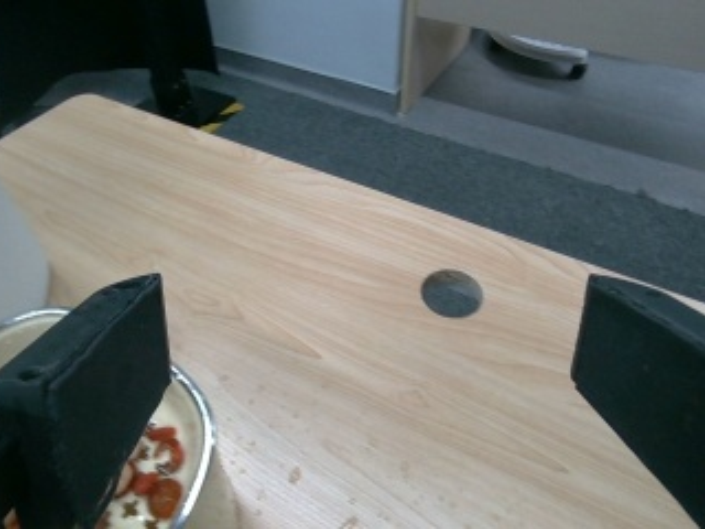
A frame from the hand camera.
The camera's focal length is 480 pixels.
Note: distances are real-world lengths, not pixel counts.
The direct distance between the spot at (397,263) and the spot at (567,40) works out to 1.14 m.
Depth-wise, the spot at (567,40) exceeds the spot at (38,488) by 1.20 m.
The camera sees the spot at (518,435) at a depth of 0.32 m.
